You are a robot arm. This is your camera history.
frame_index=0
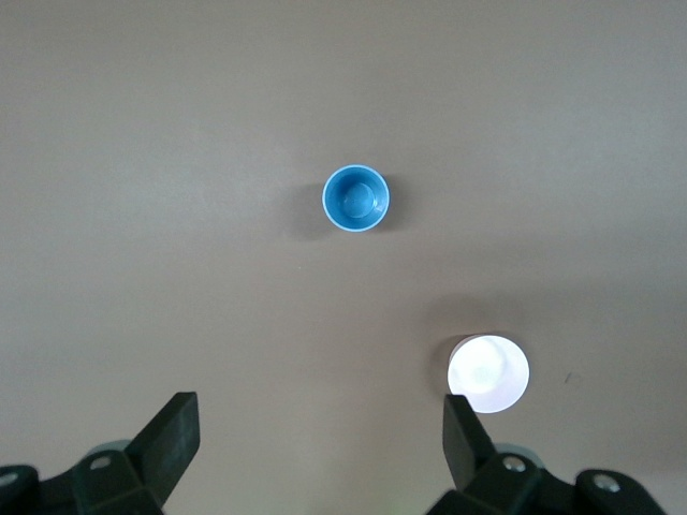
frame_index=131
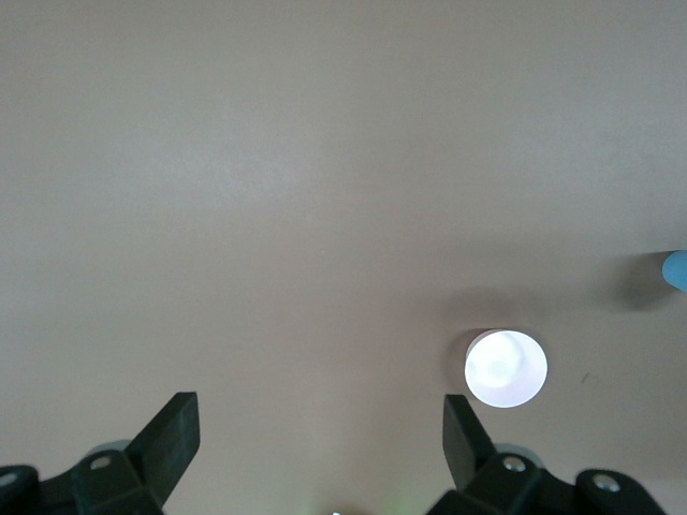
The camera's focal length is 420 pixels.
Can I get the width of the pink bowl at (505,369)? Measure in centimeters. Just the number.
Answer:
11.8
